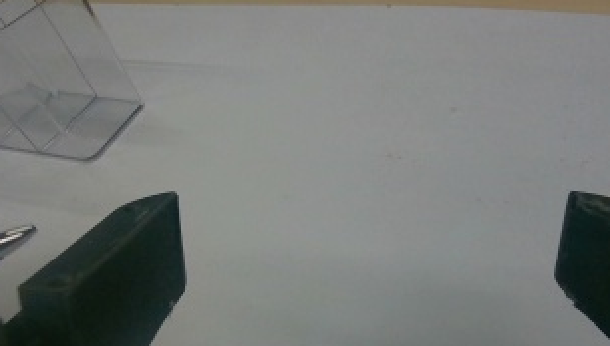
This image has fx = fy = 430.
is the camera less than 0.1 m away from point (195, 146)
Answer yes or no. -> no
is the camera less than 0.4 m away from the organizer @ (30, 66)
Answer yes or no. -> yes
is the camera less than 0.8 m away from point (404, 12)
Answer yes or no. -> yes
is the camera less than 0.3 m away from point (140, 6)
Answer yes or no. -> no
is the camera less than 0.6 m away from point (58, 175)
Answer yes or no. -> yes
